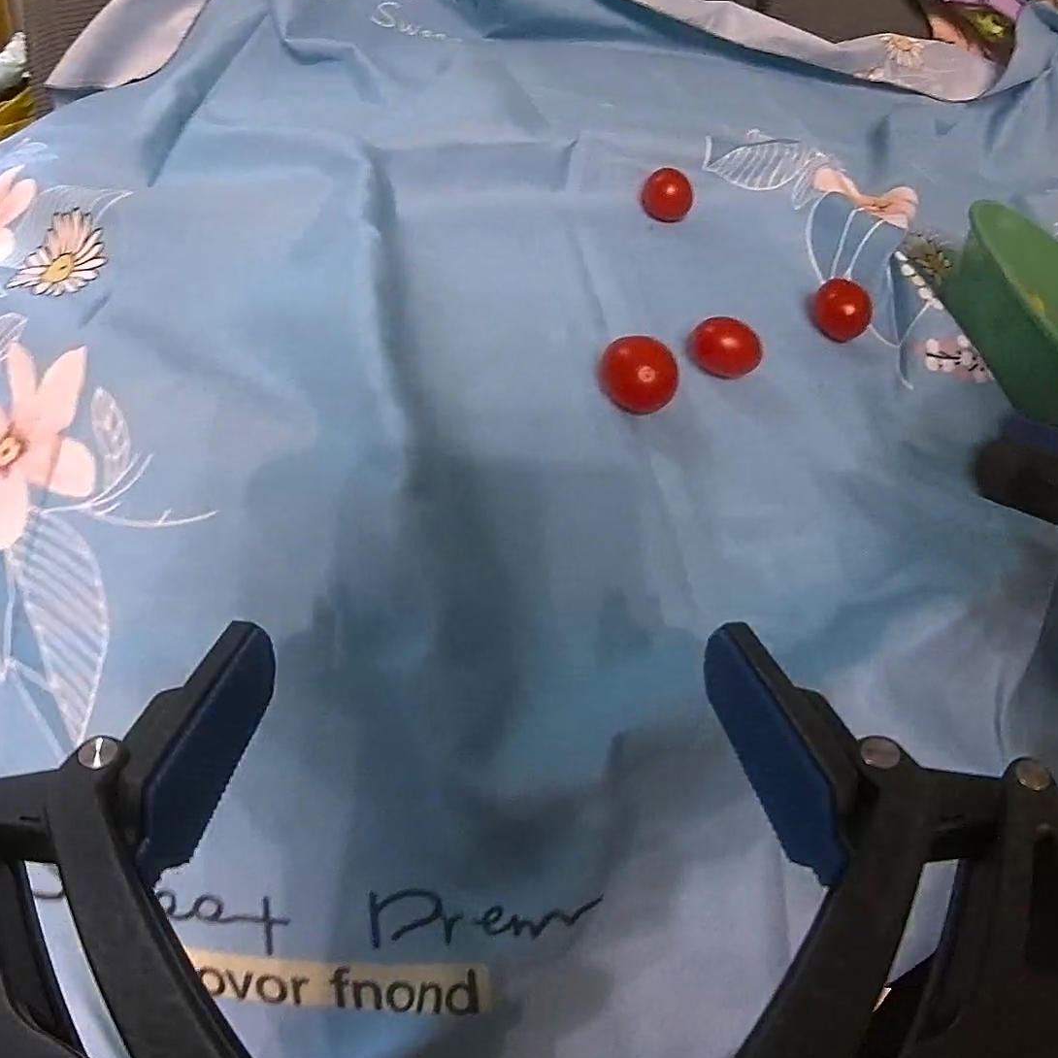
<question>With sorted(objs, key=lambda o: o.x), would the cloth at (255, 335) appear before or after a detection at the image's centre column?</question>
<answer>Before</answer>
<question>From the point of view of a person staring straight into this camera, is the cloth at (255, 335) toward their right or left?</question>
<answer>Right</answer>
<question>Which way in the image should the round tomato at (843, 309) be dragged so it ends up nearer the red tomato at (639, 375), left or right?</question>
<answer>Left</answer>
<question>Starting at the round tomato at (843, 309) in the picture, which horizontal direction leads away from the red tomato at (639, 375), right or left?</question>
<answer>Right</answer>
